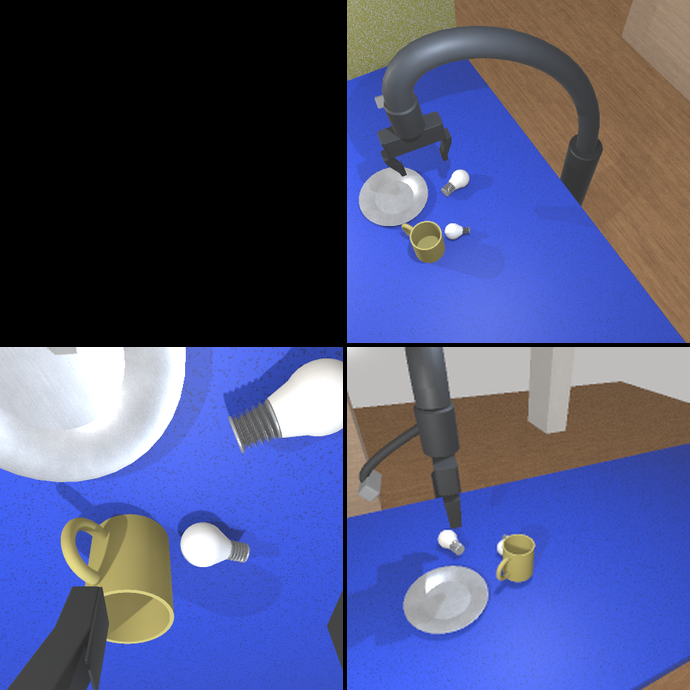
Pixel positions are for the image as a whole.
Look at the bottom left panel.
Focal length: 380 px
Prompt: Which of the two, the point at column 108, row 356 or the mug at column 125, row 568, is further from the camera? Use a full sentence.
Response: For the point at column 108, row 356 versus the mug at column 125, row 568, the deeper object is the mug at column 125, row 568.

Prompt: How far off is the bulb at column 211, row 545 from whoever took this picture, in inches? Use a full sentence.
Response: Relative to the camera, the bulb at column 211, row 545 sits at a depth of 11.5 in.

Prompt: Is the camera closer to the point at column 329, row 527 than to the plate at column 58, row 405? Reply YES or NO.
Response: NO.

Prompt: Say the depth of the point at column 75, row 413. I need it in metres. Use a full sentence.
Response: Relative to the camera, the point at column 75, row 413 sits at a depth of 0.243 m.

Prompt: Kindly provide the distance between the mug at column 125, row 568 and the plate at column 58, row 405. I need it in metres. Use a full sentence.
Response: In the real scene, the mug at column 125, row 568 and the plate at column 58, row 405 are separated by 0.117 m, point to point.

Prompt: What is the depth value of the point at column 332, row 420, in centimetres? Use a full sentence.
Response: The point at column 332, row 420 has a depth from the camera of 21.3 cm.

